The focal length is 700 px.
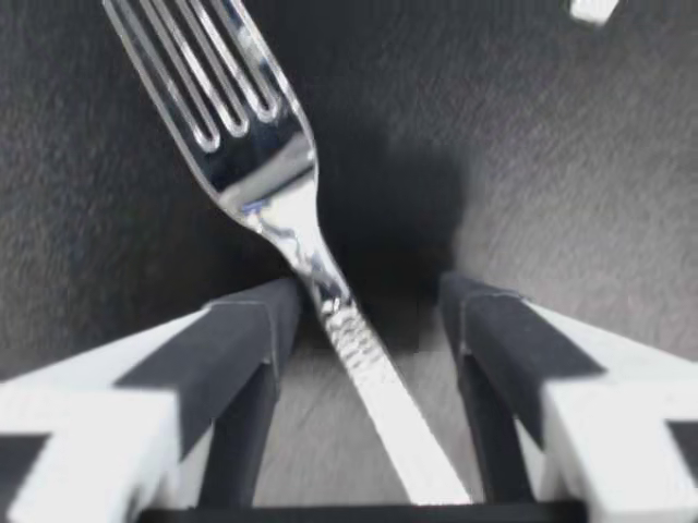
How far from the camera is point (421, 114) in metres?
0.146

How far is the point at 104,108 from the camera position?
0.137 meters

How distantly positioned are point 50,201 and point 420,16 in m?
0.083

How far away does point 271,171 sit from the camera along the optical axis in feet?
0.455

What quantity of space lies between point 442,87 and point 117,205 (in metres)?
0.071

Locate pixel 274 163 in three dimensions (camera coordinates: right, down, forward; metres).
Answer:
(-0.019, -0.019, 0.139)

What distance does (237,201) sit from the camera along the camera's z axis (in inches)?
5.50

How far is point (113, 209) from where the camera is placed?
0.467 ft

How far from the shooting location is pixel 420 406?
0.165m

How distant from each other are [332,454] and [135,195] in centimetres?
7.5

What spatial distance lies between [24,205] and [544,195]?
0.109 m

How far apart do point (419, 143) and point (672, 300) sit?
74 mm

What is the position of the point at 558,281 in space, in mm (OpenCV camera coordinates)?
(44, 6, 161)

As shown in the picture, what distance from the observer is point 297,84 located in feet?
0.461

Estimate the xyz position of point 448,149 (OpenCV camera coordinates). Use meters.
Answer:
(0.017, -0.023, 0.149)

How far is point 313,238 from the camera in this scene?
0.145m

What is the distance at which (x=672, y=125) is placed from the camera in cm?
15.6

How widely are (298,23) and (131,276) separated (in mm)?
63
